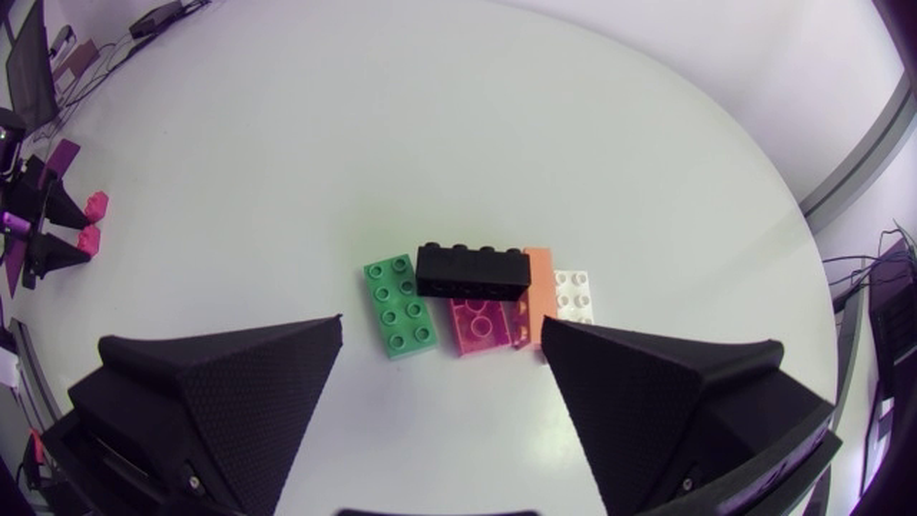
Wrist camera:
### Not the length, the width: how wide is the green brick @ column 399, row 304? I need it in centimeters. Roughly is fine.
3 cm

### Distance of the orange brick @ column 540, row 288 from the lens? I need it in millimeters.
198 mm

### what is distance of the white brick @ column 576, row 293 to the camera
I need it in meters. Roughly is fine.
0.21 m

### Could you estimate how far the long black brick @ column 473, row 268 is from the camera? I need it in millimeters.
174 mm

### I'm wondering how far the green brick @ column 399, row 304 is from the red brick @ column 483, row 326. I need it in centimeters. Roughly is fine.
5 cm

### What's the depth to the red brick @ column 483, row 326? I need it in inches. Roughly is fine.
8 in

